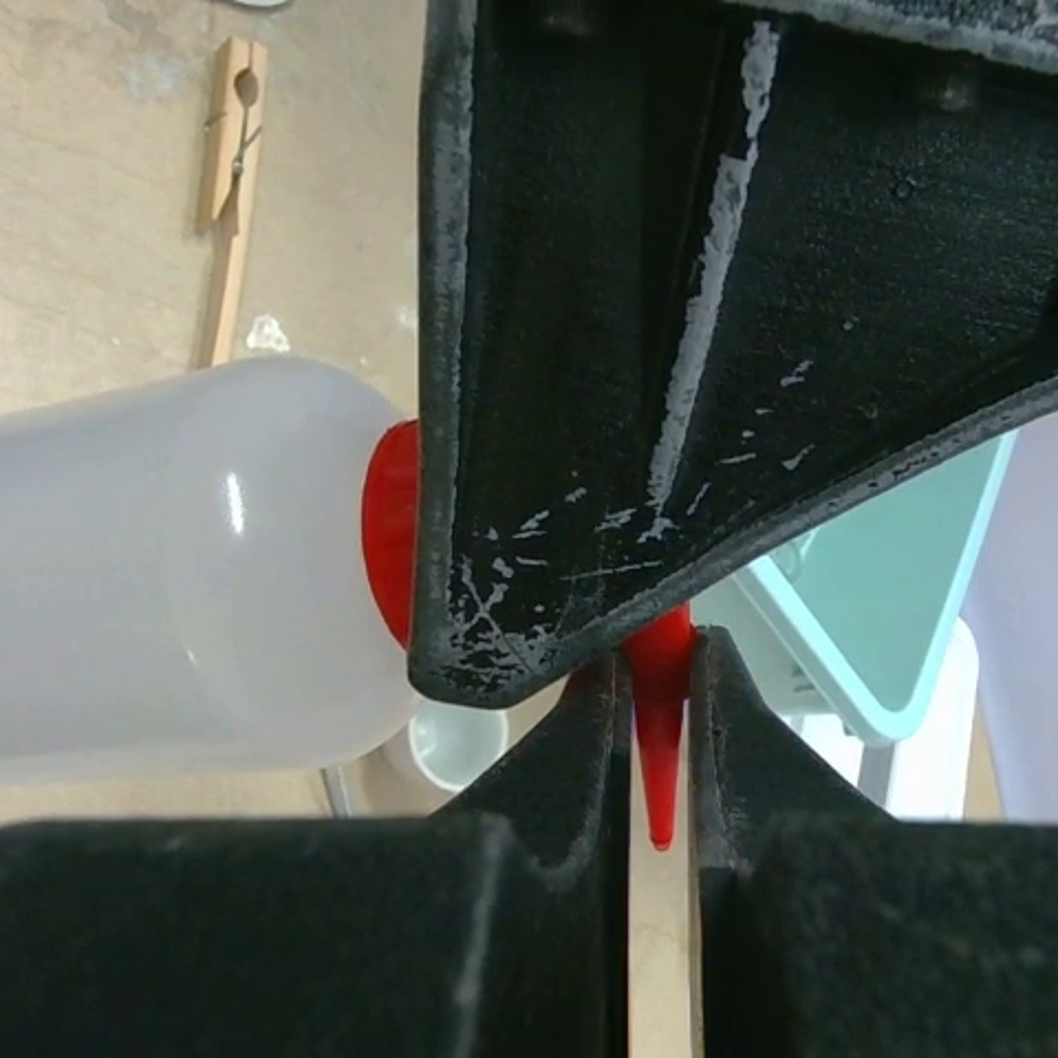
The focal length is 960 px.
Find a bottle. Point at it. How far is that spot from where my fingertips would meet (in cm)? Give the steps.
Where the fingertips would meet: pixel (662, 642), depth ≈ 15.0 cm
Bottle: pixel (47, 594), depth ≈ 11.7 cm
Forward = object depth - fingertip depth = 11.7 - 15.0 = -3.3 cm
Right of the fingertips ≈ -7.6 cm
Down from the fingertips ≈ -0.9 cm
Distance = √(forward² + right² + down²) = √((-3.3)² + (-7.6)² + (-0.9)²) = 8.3 cm
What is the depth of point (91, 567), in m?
0.115
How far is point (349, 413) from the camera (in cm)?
12.4
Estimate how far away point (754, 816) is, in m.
0.077
